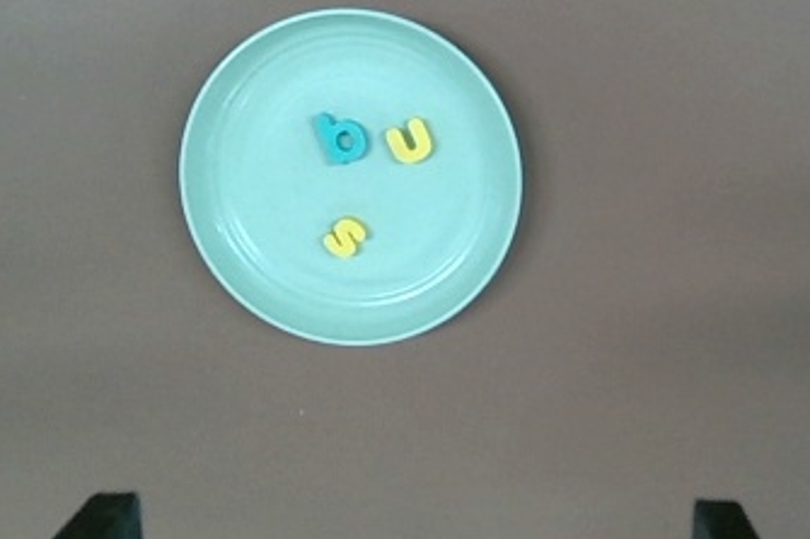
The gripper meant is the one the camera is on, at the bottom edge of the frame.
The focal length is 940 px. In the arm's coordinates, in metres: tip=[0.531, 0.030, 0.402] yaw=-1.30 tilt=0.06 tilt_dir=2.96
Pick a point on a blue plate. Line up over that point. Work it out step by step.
Blue plate: at (274, 182)
Going straight down, the gripper lands at: (480, 167)
Gap right in the picture: about -0.123 m
Gap up in the picture: about -0.009 m
Picture right, in the arm's axes = (cos(yaw), sin(yaw)) = (cos(-1.30), sin(-1.30)) = (0.267, -0.964)
Picture up, in the arm's axes = (-sin(yaw), cos(yaw)) = (0.964, 0.267)
Move = gap right * picture right + gap up * picture up = -0.123 * (0.267, -0.964) + (-0.009) * (0.964, 0.267) = (-0.042, 0.116) m
Goal = tip + move = (0.531, 0.030) + (-0.042, 0.116) = (0.489, 0.146) m
Distance to move = sqrt((-0.042)^2 + 0.116^2) = 0.123 m
Lined up before the move (within 0.02 m)? 0.123 >= 0.02, so no
